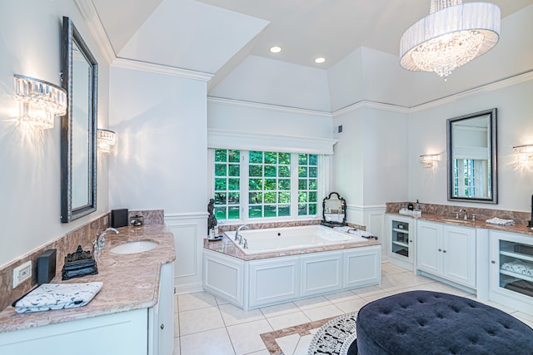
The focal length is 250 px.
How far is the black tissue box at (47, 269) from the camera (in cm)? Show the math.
Edges: (46, 250), (45, 283)
Actual size ~ 17.3 cm
Size in pixels = sqrt((46 - 45)**2 + (283 - 250)**2) = 33 px
Distance = focal length * actual size / size in pixels = 250 * 17.3 / 33 = 131.1 cm
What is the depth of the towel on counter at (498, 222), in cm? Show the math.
Edges: (486, 220), (515, 223)
Actual size ~ 38.2 cm
Size in pixels = sqrt((515 - 486)**2 + (223 - 220)**2) = 29 px
Distance = focal length * actual size / size in pixels = 250 * 38.2 / 29 = 329.3 cm
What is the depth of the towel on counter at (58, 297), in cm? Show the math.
Edges: (18, 300), (99, 292)
Actual size ~ 35.6 cm
Size in pixels = sqrt((99 - 18)**2 + (300 - 292)**2) = 81 px
Distance = focal length * actual size / size in pixels = 250 * 35.6 / 81 = 109.9 cm
